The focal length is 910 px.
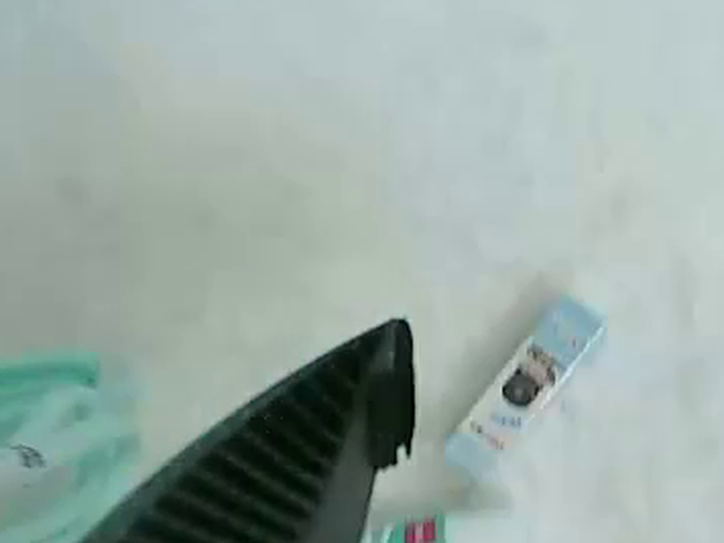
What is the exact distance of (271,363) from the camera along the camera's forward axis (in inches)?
11.34

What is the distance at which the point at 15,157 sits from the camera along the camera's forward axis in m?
0.32

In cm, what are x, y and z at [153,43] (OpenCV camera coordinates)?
(-6.9, -7.6, 30.9)

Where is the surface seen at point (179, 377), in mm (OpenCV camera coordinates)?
(-55, 32, 294)

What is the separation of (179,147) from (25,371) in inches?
3.31

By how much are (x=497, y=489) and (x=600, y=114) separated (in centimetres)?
11.5

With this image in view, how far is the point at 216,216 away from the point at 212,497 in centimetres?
20.5

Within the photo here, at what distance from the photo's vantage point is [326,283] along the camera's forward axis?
28.6cm

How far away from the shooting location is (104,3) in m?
0.32

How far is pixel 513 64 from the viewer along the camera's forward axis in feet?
0.92

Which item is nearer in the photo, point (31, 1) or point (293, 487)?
point (293, 487)

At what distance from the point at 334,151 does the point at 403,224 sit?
0.03 m

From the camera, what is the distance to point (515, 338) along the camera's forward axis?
27.0 cm

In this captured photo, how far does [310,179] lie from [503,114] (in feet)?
0.21

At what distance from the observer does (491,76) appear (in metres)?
0.28

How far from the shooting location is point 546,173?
27.3 cm

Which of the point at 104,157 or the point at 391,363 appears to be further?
the point at 104,157

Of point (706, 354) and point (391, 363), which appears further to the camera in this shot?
point (706, 354)

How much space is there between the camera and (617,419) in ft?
0.86

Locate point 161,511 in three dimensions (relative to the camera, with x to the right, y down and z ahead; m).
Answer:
(-0.020, 0.024, 0.096)

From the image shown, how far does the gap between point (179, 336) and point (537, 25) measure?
0.15m
